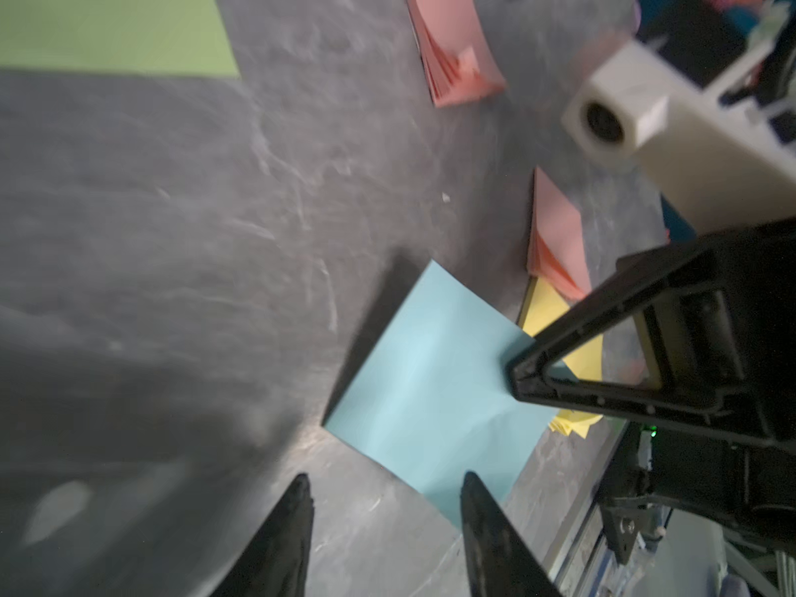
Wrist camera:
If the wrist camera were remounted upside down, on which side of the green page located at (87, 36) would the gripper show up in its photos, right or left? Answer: left
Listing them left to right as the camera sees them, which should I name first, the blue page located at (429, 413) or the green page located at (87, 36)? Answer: the green page
